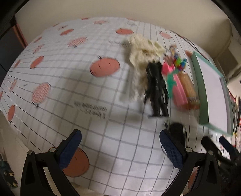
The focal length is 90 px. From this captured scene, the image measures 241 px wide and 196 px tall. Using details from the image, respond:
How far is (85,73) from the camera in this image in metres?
0.19

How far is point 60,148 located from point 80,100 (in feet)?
0.38

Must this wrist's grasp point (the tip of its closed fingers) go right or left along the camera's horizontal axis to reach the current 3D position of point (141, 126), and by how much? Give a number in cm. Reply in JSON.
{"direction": "right", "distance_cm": 3.8}

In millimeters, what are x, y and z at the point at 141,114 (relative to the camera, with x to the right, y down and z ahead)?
(38, 20, 163)

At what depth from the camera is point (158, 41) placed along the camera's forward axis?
0.26 metres

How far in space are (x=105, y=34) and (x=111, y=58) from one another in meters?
0.15

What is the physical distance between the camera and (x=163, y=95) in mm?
142

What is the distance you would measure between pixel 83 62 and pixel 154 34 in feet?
1.01

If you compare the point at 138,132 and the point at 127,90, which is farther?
the point at 127,90

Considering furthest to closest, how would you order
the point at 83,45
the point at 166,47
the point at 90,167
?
the point at 166,47 > the point at 83,45 > the point at 90,167

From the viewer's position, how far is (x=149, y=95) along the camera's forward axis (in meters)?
0.15

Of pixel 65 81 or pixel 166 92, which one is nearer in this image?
pixel 166 92

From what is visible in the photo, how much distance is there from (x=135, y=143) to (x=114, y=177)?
73 millimetres

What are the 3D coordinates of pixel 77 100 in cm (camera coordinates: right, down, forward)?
(-8.4, -0.6, 16.7)

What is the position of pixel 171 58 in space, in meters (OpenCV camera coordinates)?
(0.145, -0.129, 0.210)

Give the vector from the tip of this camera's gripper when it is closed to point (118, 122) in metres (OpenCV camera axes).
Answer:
(-0.002, -0.002, 0.025)

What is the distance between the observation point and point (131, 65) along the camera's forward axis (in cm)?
20.5

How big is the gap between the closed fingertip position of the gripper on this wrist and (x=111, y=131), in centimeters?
2.7

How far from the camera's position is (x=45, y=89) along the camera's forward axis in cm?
17.2

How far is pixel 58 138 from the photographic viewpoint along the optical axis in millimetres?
137

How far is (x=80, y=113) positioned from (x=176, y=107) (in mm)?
193

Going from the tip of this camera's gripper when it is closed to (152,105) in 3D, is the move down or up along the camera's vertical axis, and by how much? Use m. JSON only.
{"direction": "up", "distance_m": 0.031}

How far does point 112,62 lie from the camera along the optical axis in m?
0.20

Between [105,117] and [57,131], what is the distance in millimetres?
101

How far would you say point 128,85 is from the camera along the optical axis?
0.18 m

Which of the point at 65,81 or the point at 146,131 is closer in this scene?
the point at 146,131

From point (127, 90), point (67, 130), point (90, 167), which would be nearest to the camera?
point (90, 167)
